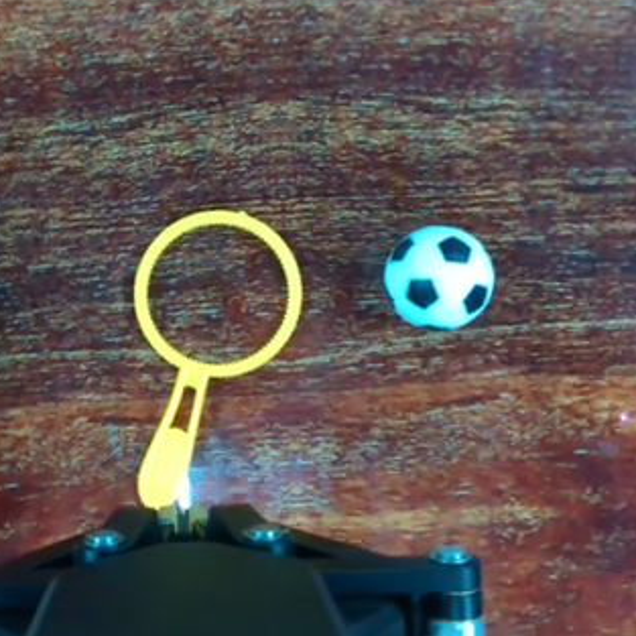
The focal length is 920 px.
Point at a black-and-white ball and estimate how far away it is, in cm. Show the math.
Pixel: (437, 267)
Endpoints: (385, 277), (494, 277)
Span in the image = 494 - 385 = 109 px
True span ≈ 3.4 cm
Distance = focal length × true span / span in the image = 920 × 3.4 / 109 = 28.7 cm
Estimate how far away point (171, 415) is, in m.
0.316
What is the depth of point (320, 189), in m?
0.318
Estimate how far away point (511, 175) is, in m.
0.318
